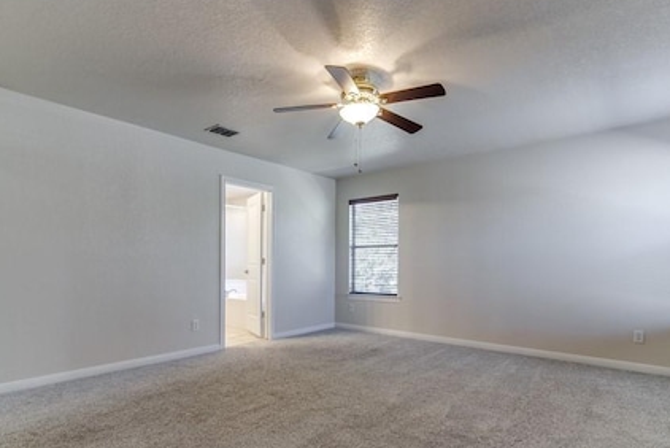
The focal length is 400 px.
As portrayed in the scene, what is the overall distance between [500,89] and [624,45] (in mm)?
819

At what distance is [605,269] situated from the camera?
405 cm

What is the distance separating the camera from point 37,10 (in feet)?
7.52

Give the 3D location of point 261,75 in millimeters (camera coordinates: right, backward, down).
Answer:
(-525, -2982, -1037)

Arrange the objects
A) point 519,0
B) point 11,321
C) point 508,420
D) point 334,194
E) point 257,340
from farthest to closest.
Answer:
1. point 334,194
2. point 257,340
3. point 11,321
4. point 508,420
5. point 519,0

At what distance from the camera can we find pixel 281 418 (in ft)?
8.52

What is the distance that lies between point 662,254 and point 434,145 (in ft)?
8.14

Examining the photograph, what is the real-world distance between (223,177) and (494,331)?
148 inches

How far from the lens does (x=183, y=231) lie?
4444mm

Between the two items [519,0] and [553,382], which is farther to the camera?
[553,382]

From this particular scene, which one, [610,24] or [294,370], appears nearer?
[610,24]

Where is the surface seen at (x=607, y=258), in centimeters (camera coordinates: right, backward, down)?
(279, -406, 37)

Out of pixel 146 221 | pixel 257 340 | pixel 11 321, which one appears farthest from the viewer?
pixel 257 340

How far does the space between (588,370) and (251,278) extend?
427 cm

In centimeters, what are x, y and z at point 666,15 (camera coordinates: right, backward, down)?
(177, -225, -110)

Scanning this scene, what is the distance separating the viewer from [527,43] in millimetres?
2560

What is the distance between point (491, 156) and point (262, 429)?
4.06m

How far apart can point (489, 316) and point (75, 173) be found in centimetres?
464

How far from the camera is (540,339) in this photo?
4.37 metres

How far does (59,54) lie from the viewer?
275 centimetres

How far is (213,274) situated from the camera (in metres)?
4.69

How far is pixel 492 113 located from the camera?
3713mm

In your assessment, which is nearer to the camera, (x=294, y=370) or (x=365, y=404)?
(x=365, y=404)
